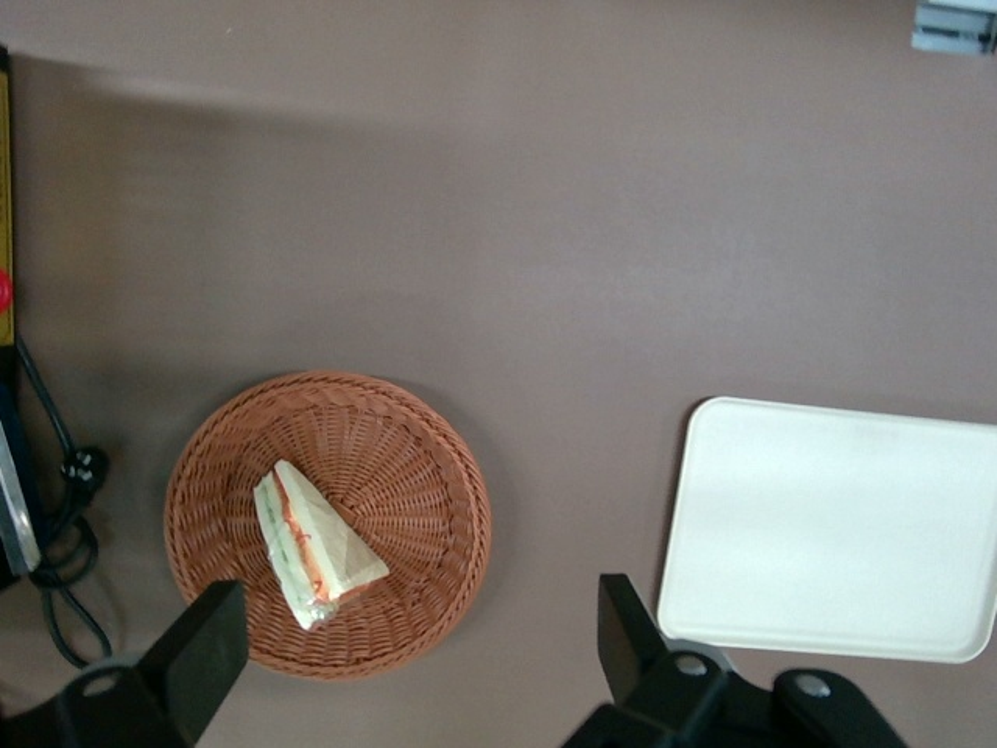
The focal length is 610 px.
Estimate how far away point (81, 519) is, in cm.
58.3
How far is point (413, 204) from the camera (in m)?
0.57
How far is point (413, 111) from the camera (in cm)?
55.6
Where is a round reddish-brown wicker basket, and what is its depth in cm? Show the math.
Location: (396, 471)
Endpoints: (210, 417), (449, 628)
Apparent size = √((449 - 210)² + (628 - 417)²) = 319 px
Real size ≈ 29.2 cm
Distance from the camera = focal length × real size / apparent size = 610 × 29.2 / 319 = 55.8 cm
